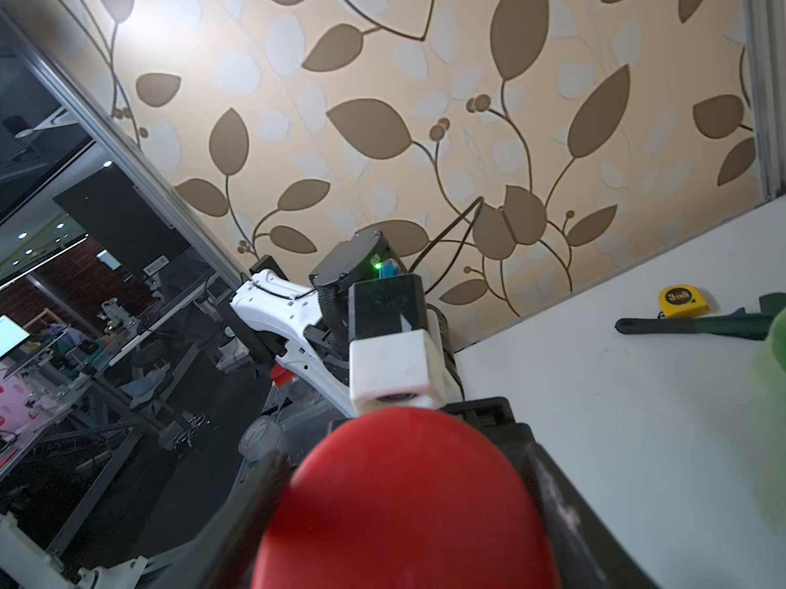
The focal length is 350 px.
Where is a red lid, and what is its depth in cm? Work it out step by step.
Position in the image: (406, 506)
Edges: (282, 498), (530, 497)
Apparent span = √((530 − 282)² + (498 − 497)²) = 248 px
True span ≈ 5.7 cm
Distance from the camera = focal length × true span / apparent span = 350 × 5.7 / 248 = 8.0 cm
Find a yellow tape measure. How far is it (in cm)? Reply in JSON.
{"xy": [680, 300], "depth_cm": 57.8}
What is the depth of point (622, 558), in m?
0.061
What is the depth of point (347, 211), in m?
0.735
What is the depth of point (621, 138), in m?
0.656
